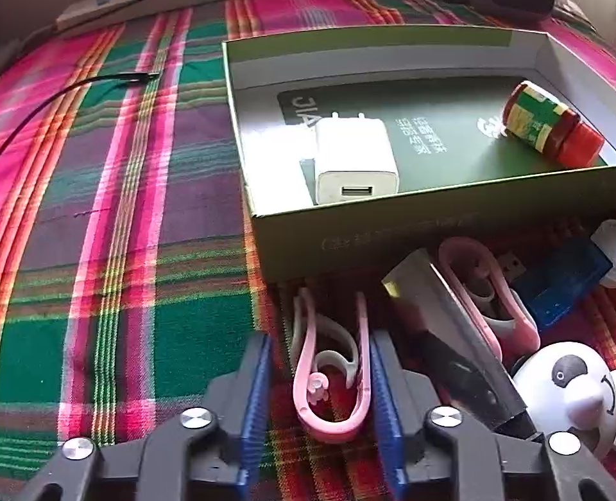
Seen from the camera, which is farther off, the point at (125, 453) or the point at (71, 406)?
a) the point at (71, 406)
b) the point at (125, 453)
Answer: a
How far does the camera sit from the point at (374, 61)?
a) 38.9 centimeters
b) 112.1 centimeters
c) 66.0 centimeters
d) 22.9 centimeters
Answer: d
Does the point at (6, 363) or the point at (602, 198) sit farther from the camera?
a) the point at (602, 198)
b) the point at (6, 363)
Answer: a
